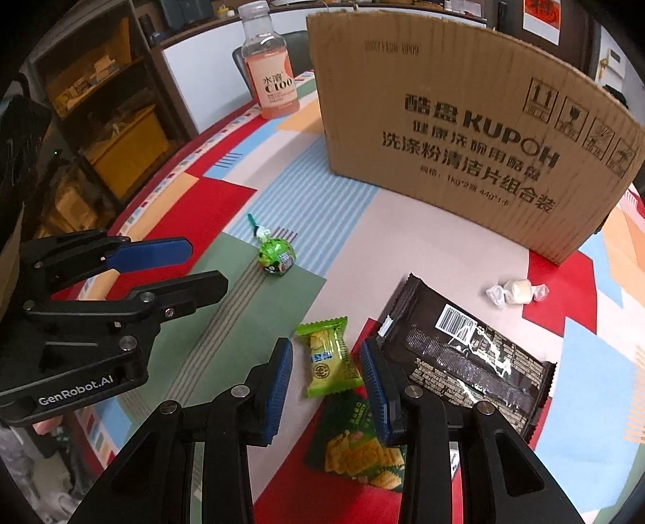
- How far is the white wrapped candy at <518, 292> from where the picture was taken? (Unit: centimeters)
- Its depth is about 13.5 centimeters.
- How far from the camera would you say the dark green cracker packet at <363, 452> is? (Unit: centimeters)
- 10.6 centimeters or so.
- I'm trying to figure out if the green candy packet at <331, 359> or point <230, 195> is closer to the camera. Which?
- The nearer one is the green candy packet at <331, 359>.
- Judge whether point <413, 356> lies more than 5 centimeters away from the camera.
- Yes.
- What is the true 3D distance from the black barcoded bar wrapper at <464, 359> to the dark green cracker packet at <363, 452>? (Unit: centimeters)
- Looks like 7.4 centimeters.
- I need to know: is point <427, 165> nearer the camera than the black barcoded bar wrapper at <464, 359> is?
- No.
